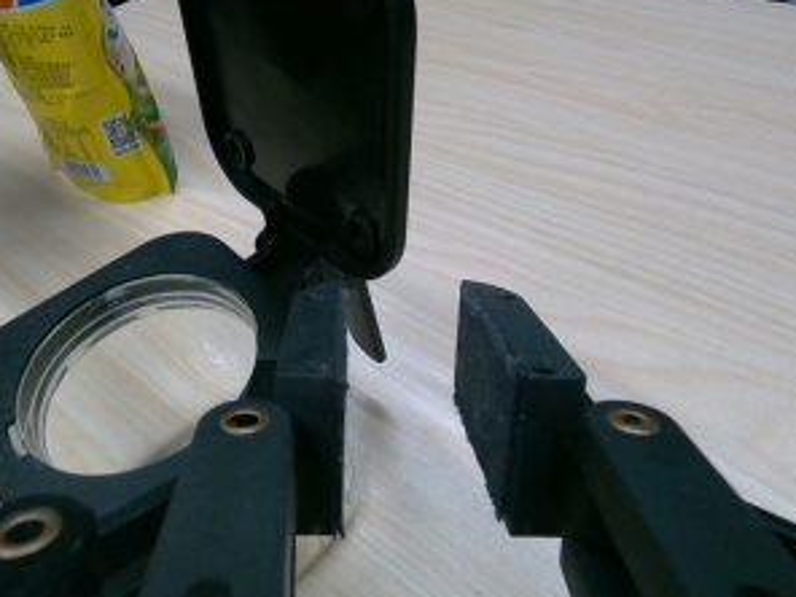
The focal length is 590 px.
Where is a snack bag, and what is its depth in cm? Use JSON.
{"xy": [60, 44], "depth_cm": 25.7}
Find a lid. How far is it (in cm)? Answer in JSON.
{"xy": [299, 33], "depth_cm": 10.9}
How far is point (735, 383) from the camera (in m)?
0.209
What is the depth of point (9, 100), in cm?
41.7
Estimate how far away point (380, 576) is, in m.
0.177
